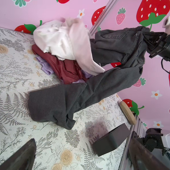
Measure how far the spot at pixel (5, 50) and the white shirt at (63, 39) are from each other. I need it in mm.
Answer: 218 mm
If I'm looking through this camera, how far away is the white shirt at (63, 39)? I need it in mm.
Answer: 409 mm
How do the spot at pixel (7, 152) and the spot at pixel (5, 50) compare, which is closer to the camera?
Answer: the spot at pixel (7, 152)
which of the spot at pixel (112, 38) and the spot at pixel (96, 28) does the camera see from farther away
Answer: the spot at pixel (96, 28)
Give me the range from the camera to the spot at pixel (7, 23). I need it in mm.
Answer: 406 mm
